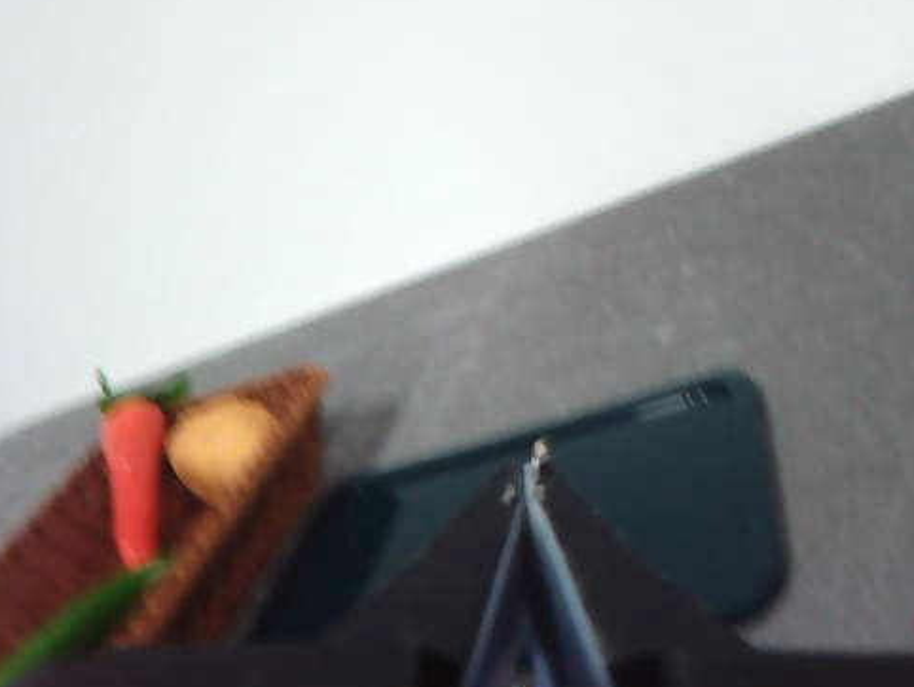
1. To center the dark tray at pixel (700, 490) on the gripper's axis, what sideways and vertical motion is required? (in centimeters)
The alignment correction needed for the dark tray at pixel (700, 490) in gripper coordinates is 7.8 cm to the right and 13.9 cm down.
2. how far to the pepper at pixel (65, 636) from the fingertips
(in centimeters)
About 42.6 cm from the pepper at pixel (65, 636).
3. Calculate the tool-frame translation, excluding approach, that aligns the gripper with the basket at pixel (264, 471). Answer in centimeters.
The in-plane displacement from the gripper axis to the basket at pixel (264, 471) amounts to 14.2 cm to the left and 17.4 cm down.
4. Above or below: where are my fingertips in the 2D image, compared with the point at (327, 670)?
In the 2D image, the fingertips are above the point at (327, 670).
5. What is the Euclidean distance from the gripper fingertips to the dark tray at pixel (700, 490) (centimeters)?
About 27.6 cm straight-line.
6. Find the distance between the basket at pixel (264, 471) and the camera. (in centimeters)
The basket at pixel (264, 471) sits about 46.6 cm away.
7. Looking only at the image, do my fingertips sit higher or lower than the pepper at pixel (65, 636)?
In the image, the fingertips appear higher than the pepper at pixel (65, 636).
